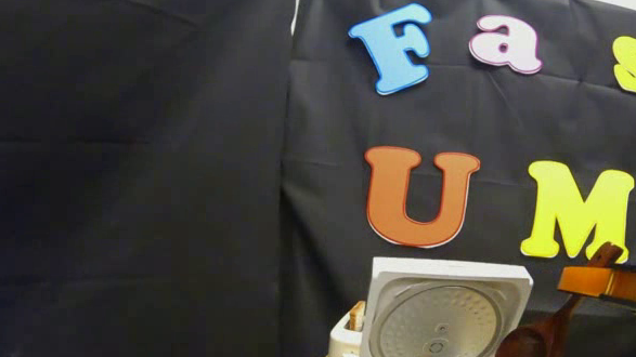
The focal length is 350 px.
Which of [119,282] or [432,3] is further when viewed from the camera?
[432,3]

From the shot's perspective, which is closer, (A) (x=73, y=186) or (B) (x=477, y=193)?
(A) (x=73, y=186)

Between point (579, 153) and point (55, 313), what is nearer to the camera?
point (55, 313)

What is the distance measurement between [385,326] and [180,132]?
0.606 m

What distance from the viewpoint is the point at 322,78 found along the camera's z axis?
3.298 feet

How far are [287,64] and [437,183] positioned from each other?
1.938 feet

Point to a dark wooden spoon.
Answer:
(531, 349)

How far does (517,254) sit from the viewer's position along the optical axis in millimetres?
762

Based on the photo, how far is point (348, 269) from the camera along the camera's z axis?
2.973 feet

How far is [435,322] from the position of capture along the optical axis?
401mm

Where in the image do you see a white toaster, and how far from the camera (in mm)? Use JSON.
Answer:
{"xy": [345, 352], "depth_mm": 583}

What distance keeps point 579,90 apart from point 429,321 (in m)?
0.851

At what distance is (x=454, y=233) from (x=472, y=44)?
62.3cm

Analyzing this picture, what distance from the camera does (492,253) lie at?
787mm

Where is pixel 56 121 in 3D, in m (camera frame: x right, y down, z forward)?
(-0.475, -0.134, 0.490)

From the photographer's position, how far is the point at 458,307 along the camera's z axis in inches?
15.36

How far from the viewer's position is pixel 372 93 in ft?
3.189

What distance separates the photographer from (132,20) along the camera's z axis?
0.581 meters

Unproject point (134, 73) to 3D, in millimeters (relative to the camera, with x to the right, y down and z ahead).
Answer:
(-378, -256, 615)
